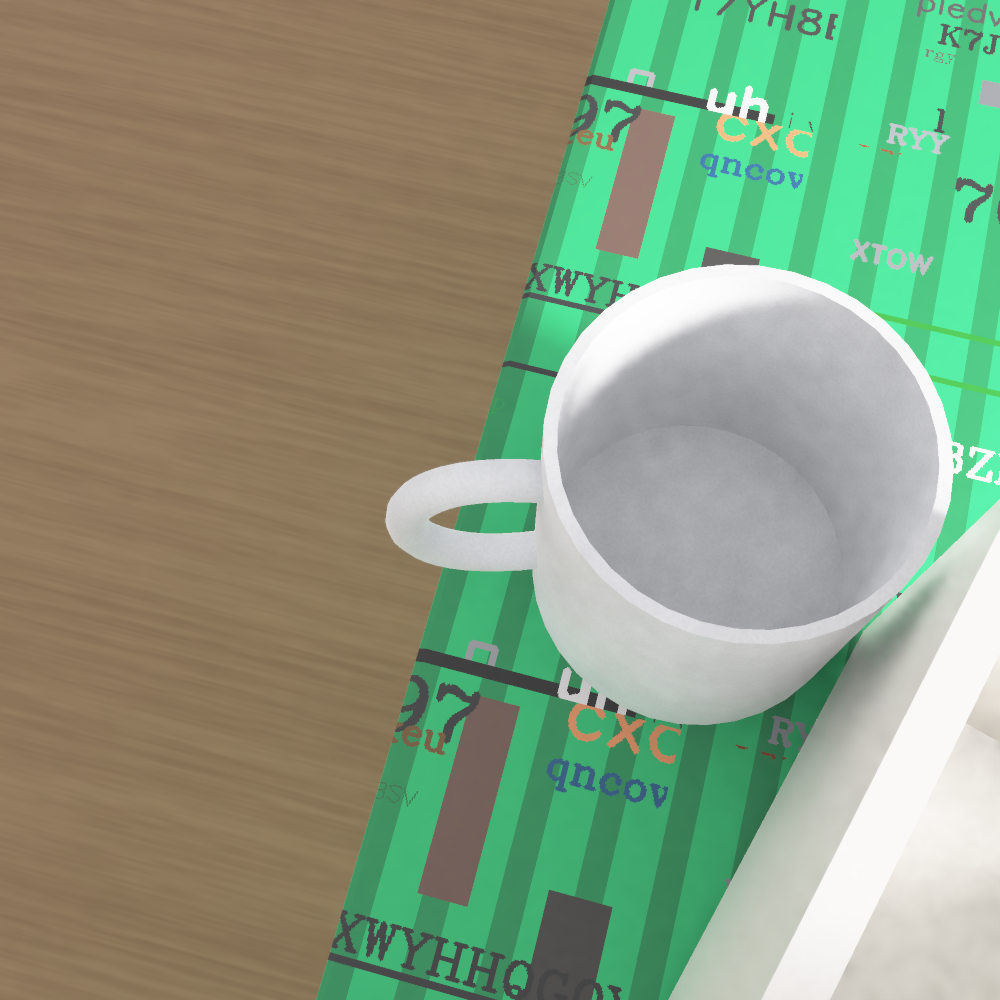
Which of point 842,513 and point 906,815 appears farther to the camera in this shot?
point 842,513

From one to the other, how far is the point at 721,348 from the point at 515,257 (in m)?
0.846

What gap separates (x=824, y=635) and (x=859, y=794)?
46 millimetres

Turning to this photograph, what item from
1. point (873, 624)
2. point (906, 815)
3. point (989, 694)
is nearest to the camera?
point (906, 815)

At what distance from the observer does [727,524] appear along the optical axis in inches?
14.55

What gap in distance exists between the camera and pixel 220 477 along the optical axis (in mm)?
1090

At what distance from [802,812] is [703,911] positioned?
2.55 inches

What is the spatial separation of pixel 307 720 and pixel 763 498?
0.706 meters

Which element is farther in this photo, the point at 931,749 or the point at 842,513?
the point at 842,513

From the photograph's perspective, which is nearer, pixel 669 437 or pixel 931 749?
pixel 931 749

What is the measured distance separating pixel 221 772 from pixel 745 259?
724 mm

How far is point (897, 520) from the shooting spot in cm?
31.3

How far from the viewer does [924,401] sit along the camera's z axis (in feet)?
0.954

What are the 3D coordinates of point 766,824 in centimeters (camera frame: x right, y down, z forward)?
(6.7, 8.1, 33.4)

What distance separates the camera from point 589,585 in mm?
288

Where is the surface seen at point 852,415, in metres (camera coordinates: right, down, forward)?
(0.087, -0.021, 0.329)

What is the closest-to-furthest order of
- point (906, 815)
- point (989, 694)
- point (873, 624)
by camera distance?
1. point (906, 815)
2. point (989, 694)
3. point (873, 624)

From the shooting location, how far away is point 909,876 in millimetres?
337

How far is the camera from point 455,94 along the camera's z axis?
1219 millimetres

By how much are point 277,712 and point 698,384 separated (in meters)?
0.732

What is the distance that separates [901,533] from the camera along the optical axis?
0.307m

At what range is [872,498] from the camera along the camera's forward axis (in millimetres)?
334

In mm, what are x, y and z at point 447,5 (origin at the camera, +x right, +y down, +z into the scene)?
(-49, -464, 1253)
